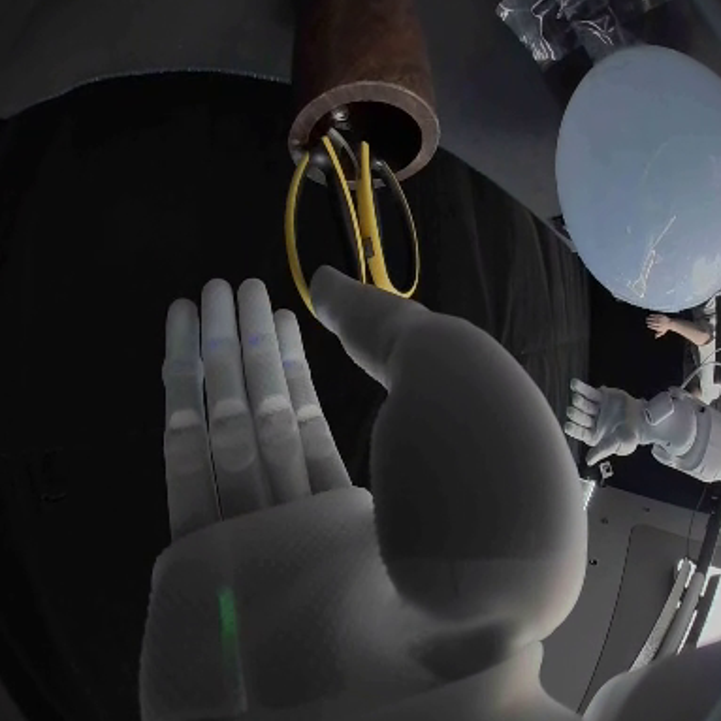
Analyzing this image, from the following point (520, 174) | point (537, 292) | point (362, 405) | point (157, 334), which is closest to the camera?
point (520, 174)

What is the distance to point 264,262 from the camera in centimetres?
48.9

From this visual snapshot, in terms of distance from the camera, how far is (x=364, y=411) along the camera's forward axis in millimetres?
608

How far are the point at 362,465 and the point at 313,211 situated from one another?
498 millimetres

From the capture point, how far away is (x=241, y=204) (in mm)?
457

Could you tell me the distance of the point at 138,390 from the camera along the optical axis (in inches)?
15.50

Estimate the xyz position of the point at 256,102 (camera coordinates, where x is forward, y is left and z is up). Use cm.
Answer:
(44.3, 23.9, 48.0)

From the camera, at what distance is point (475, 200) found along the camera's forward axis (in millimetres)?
850

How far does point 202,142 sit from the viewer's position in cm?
40.6

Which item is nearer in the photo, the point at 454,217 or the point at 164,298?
the point at 164,298

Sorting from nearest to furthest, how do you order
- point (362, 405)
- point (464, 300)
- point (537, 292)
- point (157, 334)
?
point (157, 334) < point (362, 405) < point (464, 300) < point (537, 292)

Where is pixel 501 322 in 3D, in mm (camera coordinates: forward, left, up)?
(959, -591, 129)

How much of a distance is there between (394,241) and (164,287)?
0.55m

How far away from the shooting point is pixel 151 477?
403mm

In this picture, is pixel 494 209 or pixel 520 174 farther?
pixel 494 209

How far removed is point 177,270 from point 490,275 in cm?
101.2

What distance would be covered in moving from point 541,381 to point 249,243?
1.55 m

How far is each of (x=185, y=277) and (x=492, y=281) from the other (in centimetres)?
100.6

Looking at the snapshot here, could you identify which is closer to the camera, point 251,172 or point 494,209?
point 251,172

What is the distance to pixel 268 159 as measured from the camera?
1.560 ft

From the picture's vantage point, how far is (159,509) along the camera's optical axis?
1.329ft

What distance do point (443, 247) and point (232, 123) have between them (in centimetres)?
64.9

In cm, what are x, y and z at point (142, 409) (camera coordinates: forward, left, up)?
(39.9, 44.7, -7.7)
